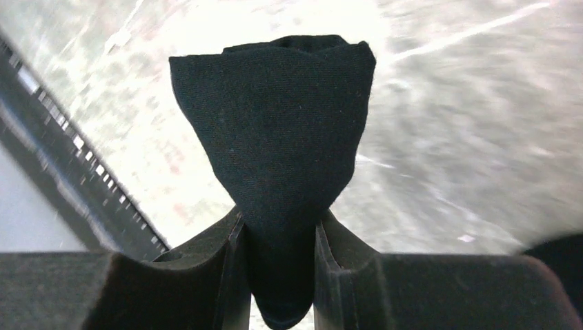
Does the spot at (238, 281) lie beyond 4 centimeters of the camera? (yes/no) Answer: Yes
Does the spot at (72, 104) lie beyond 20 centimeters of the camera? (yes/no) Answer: Yes
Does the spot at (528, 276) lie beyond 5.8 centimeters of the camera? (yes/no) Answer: No
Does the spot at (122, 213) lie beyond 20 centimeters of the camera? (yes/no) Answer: Yes
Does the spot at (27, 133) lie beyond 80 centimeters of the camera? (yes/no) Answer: No
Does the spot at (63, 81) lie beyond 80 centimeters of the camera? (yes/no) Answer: No
